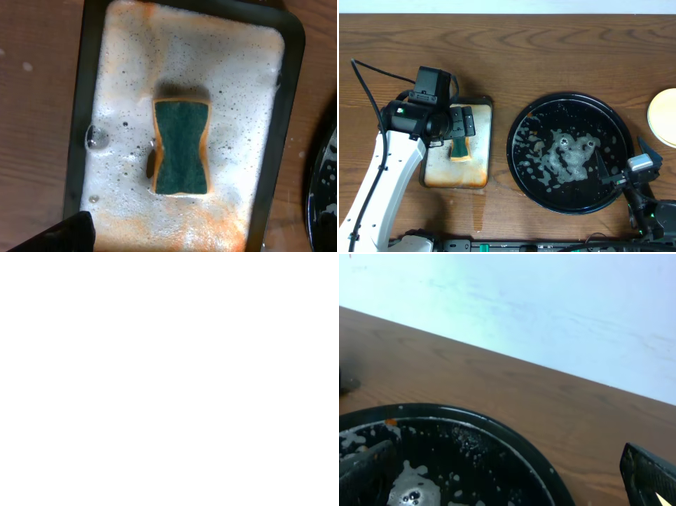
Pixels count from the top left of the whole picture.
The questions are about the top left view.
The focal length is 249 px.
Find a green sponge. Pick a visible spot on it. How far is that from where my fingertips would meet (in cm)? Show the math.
Where the fingertips would meet: pixel (202, 225), depth ≈ 9.5 cm
Green sponge: pixel (180, 147), depth ≈ 22.7 cm
Ahead = object depth - fingertip depth = 22.7 - 9.5 = 13.2 cm
Right of the fingertips ≈ -2.1 cm
Down from the fingertips ≈ -2.5 cm
Distance = √(ahead² + right² + down²) = √(13.2² + (-2.1)² + (-2.5)²) = 13.6 cm
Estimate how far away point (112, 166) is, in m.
0.25
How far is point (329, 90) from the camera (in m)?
0.27
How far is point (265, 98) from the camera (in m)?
0.25
